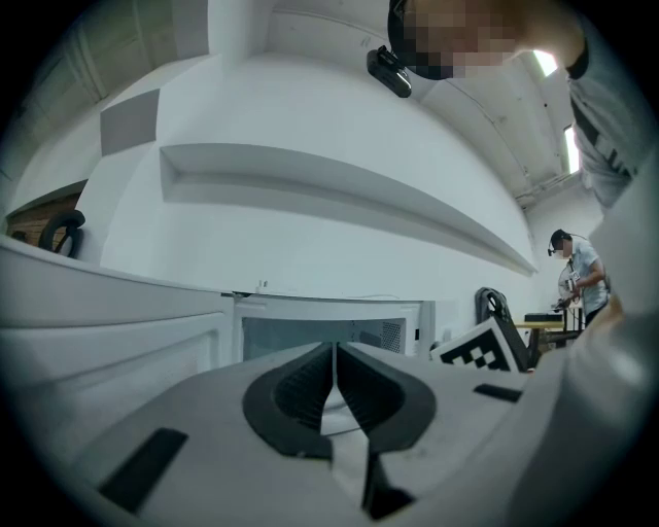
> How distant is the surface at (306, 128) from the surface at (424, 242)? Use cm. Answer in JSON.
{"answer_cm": 76.0}
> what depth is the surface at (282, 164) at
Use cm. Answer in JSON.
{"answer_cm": 49.4}
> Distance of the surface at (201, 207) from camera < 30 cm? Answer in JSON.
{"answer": false}
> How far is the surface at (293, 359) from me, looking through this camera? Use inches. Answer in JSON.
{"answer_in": 3.0}
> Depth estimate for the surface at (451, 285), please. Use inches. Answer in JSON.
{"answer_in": 29.8}
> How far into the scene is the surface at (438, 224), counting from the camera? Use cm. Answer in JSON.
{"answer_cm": 81.5}
